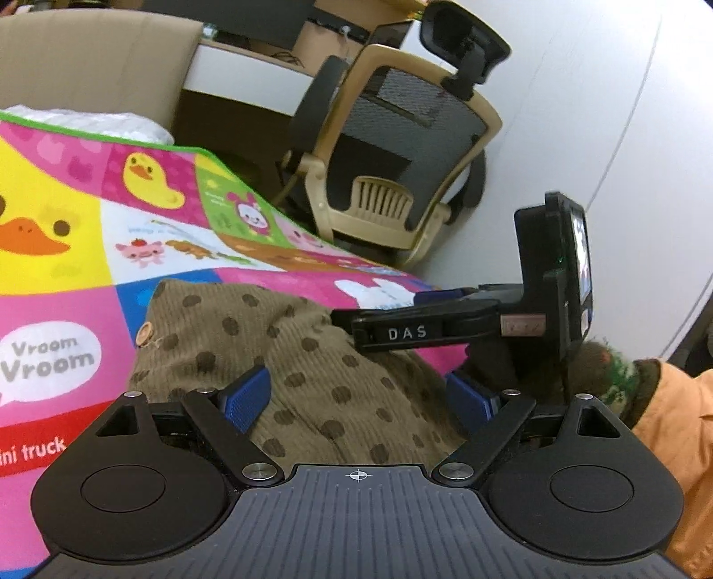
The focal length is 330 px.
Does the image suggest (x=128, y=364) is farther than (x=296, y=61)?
No

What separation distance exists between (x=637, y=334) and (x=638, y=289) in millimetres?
101

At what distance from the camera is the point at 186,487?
0.050m

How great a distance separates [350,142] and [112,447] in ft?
2.841

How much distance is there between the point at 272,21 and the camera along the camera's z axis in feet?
3.288

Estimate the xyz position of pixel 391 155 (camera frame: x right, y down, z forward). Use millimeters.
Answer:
(73, -379, 862)

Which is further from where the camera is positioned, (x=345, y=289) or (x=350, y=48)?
(x=350, y=48)

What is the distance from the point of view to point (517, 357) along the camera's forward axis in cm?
17.8

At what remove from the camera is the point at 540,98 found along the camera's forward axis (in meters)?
0.801

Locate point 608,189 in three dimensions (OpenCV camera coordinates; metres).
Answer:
(0.599, -0.257, 0.636)

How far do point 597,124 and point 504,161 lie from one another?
0.340 meters

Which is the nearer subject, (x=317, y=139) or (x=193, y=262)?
(x=193, y=262)

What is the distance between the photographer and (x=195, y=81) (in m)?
0.793

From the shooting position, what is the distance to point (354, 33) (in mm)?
1296

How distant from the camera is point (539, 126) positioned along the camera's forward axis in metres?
0.812

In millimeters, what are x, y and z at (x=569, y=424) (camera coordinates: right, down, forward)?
(53, 34, 71)

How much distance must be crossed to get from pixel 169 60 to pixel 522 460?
43.98 inches

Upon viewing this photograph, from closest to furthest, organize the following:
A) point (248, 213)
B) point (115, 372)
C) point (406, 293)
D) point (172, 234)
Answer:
point (115, 372) → point (172, 234) → point (406, 293) → point (248, 213)

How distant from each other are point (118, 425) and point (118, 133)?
31.67 inches

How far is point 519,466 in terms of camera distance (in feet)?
0.191

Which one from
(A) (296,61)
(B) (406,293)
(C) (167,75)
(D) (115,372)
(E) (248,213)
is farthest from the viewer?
(A) (296,61)

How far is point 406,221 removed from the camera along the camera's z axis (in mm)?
974

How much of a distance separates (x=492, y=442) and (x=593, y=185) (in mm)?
874
